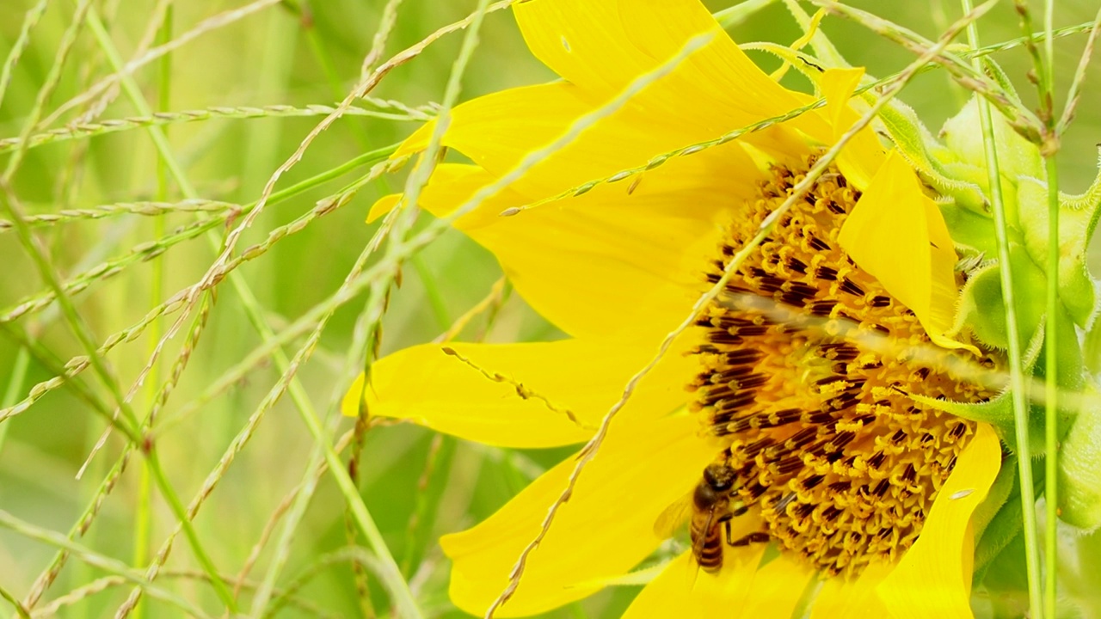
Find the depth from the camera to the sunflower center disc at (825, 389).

Maybe 182 mm.

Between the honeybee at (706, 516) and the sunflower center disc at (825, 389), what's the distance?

Around 22 mm, point to point.

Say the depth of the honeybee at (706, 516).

That's 191 mm.

